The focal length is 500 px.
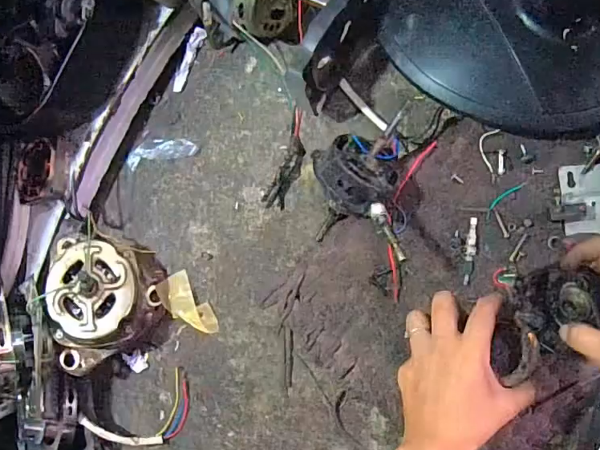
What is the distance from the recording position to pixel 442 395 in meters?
0.345

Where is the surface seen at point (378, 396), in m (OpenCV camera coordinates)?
(0.083, 0.188, 0.519)

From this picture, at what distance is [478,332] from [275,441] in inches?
12.87

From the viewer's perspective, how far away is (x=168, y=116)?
614 mm

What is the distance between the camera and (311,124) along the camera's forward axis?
0.552m

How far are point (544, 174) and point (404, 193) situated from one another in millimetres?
145

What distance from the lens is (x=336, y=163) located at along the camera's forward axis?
1.494ft

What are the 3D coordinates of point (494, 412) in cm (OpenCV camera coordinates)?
(14.6, 14.3, 33.7)

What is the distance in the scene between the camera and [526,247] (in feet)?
1.511

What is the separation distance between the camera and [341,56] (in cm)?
53.6

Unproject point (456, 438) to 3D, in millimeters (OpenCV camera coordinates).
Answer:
(111, 156, 327)

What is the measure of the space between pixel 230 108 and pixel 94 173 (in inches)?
7.50

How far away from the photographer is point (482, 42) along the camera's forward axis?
1.403 feet

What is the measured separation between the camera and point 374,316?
52.2 centimetres

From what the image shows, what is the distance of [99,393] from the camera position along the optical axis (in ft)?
2.153
